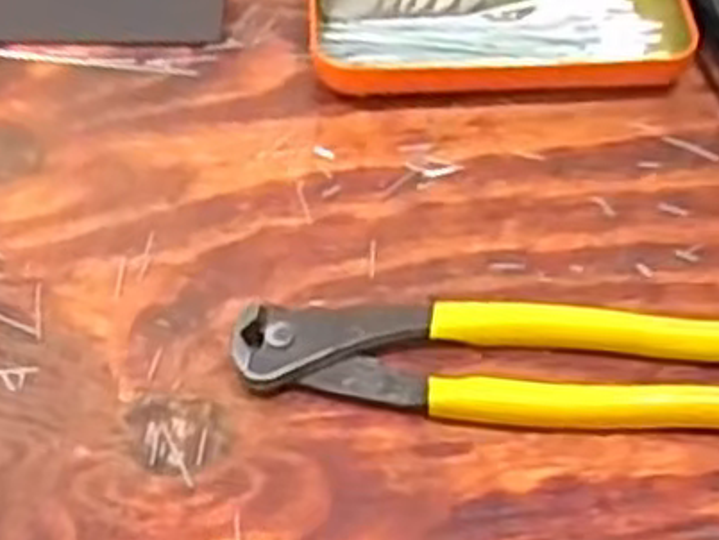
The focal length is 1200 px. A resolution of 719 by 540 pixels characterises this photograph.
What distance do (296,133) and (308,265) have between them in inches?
2.51

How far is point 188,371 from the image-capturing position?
38.1cm

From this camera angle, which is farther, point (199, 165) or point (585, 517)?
point (199, 165)

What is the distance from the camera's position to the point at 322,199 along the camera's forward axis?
1.395ft

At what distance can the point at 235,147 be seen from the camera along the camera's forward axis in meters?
0.441

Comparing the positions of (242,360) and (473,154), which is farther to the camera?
(473,154)

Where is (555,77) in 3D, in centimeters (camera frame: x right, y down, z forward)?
(7.4, -7.3, 45.4)

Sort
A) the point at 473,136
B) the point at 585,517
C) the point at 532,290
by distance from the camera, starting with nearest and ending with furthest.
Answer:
1. the point at 585,517
2. the point at 532,290
3. the point at 473,136

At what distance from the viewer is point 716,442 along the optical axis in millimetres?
366

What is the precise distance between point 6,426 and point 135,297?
5.9cm

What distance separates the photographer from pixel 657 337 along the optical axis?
1.249 ft

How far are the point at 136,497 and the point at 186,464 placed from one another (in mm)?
18

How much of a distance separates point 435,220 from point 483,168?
0.104 ft

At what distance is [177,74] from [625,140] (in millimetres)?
171

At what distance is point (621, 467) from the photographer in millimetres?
359

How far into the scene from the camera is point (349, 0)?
48.4 cm

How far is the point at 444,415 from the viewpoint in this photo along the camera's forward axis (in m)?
0.365

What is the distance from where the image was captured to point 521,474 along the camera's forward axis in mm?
357

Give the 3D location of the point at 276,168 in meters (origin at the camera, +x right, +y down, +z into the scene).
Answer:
(-0.030, -0.036, 0.436)

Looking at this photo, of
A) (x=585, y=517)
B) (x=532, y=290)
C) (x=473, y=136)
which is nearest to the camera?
(x=585, y=517)

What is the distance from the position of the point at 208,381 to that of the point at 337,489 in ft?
0.183

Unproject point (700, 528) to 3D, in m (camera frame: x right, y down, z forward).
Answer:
(0.100, 0.076, 0.346)

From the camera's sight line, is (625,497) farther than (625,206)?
No
